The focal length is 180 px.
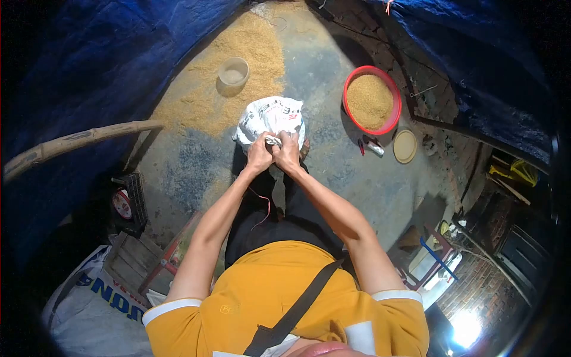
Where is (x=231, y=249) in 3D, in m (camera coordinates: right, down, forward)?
(-0.140, 0.192, 0.449)

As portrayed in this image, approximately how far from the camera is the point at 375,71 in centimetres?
97.3

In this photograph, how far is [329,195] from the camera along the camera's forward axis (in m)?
0.37

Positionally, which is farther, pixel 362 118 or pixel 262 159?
pixel 362 118

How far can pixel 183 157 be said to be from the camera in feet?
3.66

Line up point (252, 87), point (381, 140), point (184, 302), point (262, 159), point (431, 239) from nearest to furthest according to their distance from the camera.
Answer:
1. point (184, 302)
2. point (262, 159)
3. point (252, 87)
4. point (381, 140)
5. point (431, 239)

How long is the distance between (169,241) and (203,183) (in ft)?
2.17

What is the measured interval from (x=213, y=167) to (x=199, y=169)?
10.3cm

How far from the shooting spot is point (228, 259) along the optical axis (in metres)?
0.42

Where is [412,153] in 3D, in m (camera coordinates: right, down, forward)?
(1.080, -0.205, 1.255)

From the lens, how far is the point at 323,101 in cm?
108.7

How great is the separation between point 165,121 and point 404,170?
6.239ft

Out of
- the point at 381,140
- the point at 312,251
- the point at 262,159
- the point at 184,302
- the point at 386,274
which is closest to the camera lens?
the point at 184,302

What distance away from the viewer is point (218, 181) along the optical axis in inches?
47.13

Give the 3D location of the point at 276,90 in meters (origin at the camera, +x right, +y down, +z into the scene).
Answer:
(-0.048, -0.539, 1.040)

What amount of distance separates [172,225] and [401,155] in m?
1.97

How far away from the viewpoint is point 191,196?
4.023 ft

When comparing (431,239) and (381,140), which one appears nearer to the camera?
(381,140)

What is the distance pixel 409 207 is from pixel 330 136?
42.93 inches

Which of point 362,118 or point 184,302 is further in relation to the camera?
point 362,118

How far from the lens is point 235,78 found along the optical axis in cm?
96.6

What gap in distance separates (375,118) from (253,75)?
0.82 metres

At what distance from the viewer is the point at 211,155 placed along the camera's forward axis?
113.4 centimetres
